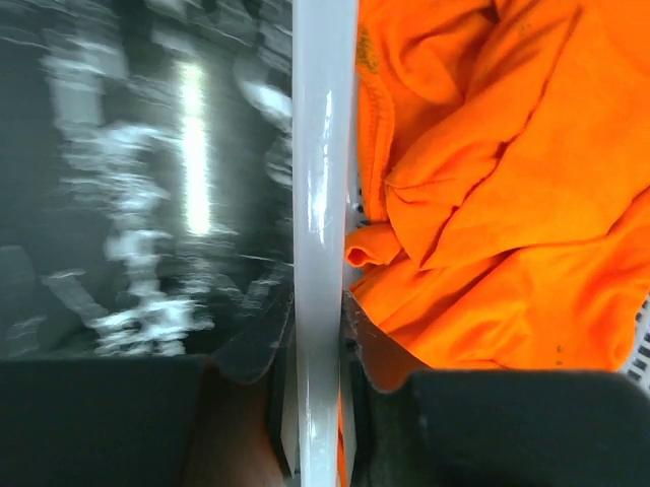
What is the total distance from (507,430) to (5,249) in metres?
0.294

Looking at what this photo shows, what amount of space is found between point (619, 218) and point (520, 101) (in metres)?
0.105

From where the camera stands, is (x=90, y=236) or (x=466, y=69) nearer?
(x=466, y=69)

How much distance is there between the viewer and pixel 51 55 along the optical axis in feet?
0.644

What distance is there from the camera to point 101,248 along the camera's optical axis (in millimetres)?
243

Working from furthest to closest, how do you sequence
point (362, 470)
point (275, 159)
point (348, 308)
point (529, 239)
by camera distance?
point (275, 159), point (529, 239), point (348, 308), point (362, 470)

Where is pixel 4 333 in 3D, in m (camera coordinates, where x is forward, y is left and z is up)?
(0.262, 0.215, -0.058)

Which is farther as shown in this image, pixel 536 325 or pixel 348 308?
pixel 536 325

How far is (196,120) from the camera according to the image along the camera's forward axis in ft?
0.709

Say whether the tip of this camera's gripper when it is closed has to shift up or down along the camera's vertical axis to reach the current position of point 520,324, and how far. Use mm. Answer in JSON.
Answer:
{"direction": "down", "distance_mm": 26}

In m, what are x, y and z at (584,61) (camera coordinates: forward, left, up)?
(0.172, -0.113, 0.082)

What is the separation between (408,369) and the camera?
7.4cm

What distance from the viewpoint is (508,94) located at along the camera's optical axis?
0.169 metres

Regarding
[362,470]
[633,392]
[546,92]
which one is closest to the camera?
[633,392]

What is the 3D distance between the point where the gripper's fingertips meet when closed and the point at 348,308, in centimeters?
3.3

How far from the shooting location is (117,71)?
0.202 m

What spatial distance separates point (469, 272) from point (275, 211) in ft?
0.386

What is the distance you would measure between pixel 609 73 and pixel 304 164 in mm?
166

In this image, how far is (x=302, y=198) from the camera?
9.6cm

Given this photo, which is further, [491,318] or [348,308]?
[491,318]

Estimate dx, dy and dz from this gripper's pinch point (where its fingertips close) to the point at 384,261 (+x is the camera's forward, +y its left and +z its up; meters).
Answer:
(0.039, -0.029, 0.013)

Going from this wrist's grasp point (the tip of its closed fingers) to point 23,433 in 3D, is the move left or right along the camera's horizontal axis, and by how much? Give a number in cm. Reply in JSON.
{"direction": "left", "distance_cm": 2.2}

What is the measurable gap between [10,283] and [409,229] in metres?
0.248

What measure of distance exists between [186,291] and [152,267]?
0.026m

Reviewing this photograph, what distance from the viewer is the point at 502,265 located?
0.696ft

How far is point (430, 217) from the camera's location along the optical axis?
0.611ft

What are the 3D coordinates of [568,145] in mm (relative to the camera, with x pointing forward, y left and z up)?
(182, -112, 47)
